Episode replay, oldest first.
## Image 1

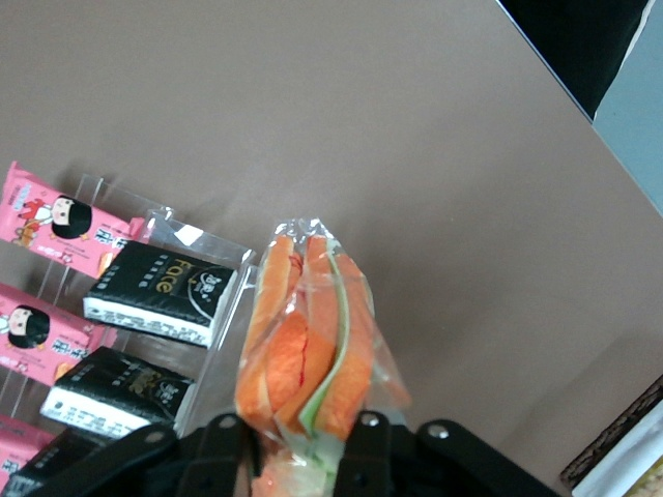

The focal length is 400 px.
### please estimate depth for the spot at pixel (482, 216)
About 382 millimeters.

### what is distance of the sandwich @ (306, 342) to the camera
About 129 millimeters.

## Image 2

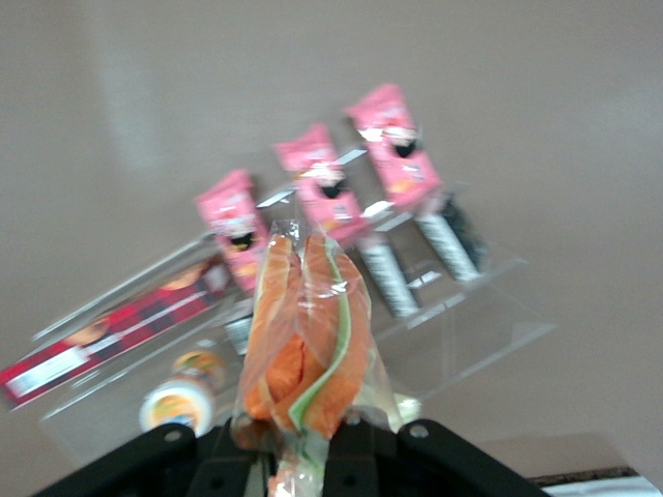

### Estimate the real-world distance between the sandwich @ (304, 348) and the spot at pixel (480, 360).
About 475 millimeters.

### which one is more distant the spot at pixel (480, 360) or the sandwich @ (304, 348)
The spot at pixel (480, 360).

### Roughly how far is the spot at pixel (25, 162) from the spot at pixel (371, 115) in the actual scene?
About 410 millimeters.

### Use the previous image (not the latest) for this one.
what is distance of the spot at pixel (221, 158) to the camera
About 362 millimeters.

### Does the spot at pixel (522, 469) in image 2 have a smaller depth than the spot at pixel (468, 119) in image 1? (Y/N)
N.

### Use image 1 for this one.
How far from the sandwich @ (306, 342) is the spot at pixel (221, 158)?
About 275 millimeters.

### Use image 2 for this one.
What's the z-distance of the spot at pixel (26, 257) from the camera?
About 487 millimeters.

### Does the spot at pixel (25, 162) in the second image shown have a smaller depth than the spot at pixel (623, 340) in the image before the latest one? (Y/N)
N.

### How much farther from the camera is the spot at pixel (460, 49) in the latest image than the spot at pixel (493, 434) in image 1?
74 millimeters.

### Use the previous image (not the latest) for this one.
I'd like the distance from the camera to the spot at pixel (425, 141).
About 373 millimeters.

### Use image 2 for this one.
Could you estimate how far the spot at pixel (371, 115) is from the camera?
About 415 millimeters.

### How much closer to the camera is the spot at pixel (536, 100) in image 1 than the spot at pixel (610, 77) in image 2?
110 millimeters.

